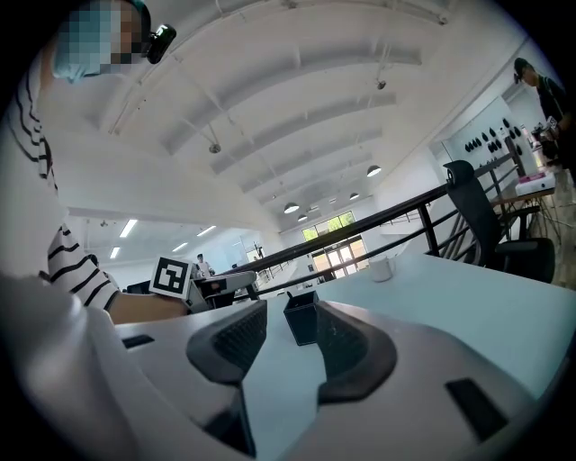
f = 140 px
Which is the more distant of the spot at pixel <220, 152> and the spot at pixel <375, 237>? Answer: The spot at pixel <375, 237>.
How far is the spot at pixel <278, 267> from the spot at pixel <375, 237>? Answer: 5.85 metres.
How do the spot at pixel <371, 124> and the spot at pixel <278, 267> compare, which is closer to the camera? Answer: The spot at pixel <371, 124>.
please estimate depth for the spot at pixel <194, 205> Answer: 3.00 metres.
Along the viewing direction, how far away is the spot at pixel <283, 193>? Answer: 6.22 metres.
how far away is the spot at pixel <213, 244> from the camera in this shot Answer: 6.29 metres.
The spot at pixel <371, 124> is how far from the spot at pixel <213, 244>? Answer: 8.43 metres.
